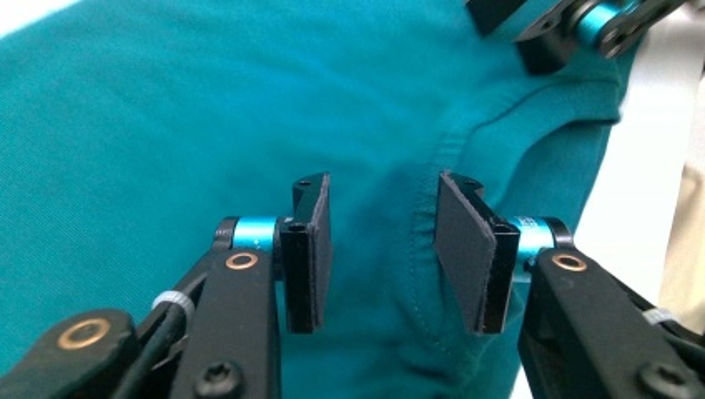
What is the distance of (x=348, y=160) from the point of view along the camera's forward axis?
0.137m

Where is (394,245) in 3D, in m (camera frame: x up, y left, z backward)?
(-0.016, -0.015, -0.126)

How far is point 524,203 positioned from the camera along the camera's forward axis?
144 millimetres

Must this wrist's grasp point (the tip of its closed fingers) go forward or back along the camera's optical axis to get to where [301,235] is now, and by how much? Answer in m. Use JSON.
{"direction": "back", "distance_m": 0.038}

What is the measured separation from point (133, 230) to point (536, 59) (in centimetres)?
15.9

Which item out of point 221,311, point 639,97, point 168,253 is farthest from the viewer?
point 639,97

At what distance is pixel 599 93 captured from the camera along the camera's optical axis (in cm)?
16.5

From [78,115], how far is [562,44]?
0.176m

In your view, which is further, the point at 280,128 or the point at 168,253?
the point at 280,128

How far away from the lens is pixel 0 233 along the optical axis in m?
0.099

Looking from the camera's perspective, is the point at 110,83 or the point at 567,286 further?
the point at 110,83

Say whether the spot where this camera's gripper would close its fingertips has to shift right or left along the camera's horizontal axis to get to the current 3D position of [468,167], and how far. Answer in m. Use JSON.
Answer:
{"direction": "right", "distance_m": 0.035}

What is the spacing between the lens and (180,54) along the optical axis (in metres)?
0.143

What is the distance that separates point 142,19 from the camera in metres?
0.146

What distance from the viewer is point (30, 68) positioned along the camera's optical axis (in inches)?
5.27

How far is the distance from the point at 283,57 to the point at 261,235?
0.094 meters

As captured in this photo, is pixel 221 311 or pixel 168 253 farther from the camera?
pixel 168 253

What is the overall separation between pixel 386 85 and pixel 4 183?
0.440ft

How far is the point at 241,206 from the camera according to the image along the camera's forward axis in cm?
12.1

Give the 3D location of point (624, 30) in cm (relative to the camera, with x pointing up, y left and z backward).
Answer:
(6.0, -9.7, -12.8)

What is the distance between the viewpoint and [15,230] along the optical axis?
0.100 metres

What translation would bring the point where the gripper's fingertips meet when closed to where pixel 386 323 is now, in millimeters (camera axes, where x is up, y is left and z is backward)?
(-34, -2, -6)

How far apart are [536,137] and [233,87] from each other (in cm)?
12.1

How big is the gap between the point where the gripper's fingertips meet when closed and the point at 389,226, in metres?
0.016

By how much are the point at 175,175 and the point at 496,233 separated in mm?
98

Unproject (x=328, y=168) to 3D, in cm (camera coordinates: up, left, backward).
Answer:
(1.1, 0.9, -13.4)

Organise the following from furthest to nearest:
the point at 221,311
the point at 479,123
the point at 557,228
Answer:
the point at 479,123, the point at 557,228, the point at 221,311
